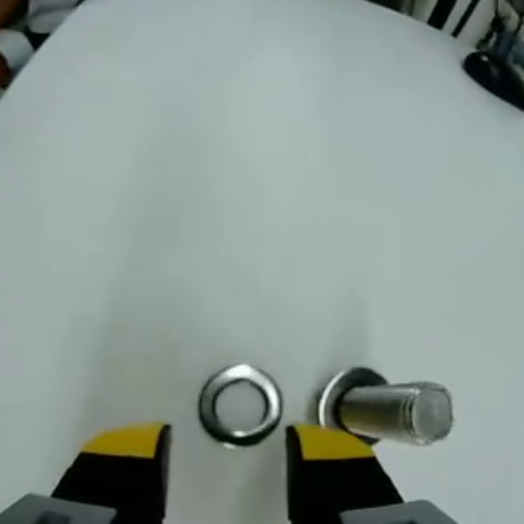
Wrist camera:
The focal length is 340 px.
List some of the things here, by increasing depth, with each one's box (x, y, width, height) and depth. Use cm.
metal ring: [316, 367, 71, 63], 13.2 cm
metal ring: [198, 364, 83, 83], 14.0 cm

